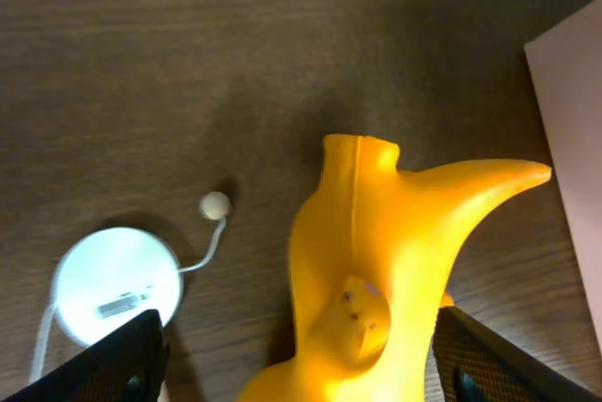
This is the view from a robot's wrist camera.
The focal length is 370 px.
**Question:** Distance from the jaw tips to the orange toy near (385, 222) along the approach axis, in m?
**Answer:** 0.029 m.

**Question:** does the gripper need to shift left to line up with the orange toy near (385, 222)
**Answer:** No.

